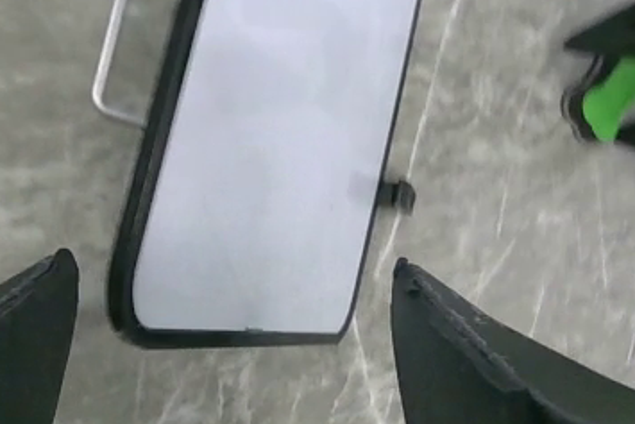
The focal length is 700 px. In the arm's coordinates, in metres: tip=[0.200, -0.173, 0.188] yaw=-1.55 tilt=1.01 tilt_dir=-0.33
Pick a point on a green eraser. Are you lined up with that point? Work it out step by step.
Green eraser: at (607, 102)
Where the gripper would land if it went straight down: (167, 264)
Offset right in the image ≈ 0.344 m
Offset up in the image ≈ 0.091 m
Image right, in the arm's axes = (cos(yaw), sin(yaw)) = (cos(-1.55), sin(-1.55)) = (0.021, -1.000)
Image up, in the arm's axes = (-sin(yaw), cos(yaw)) = (1.000, 0.021)
Move = offset right * image right + offset up * image up = 0.344 * (0.021, -1.000) + 0.091 * (1.000, 0.021) = (0.098, -0.342) m
Goal = tip + move = (0.200, -0.173) + (0.098, -0.342) = (0.298, -0.515) m
Distance to move = sqrt(0.098^2 + (-0.342)^2) = 0.356 m
Lined up (within 0.02 m)? 0.356 >= 0.02, so no
